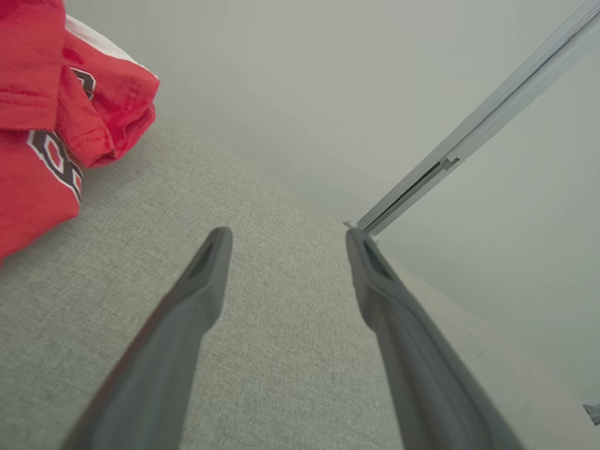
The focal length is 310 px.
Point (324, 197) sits 29.1 inches from the camera.
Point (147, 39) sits 23.2 inches from the camera.
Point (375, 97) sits 23.7 inches from the camera.
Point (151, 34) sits 23.0 inches from the camera.
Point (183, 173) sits 11.5 inches from the camera.
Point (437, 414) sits 2.1 inches from the camera.
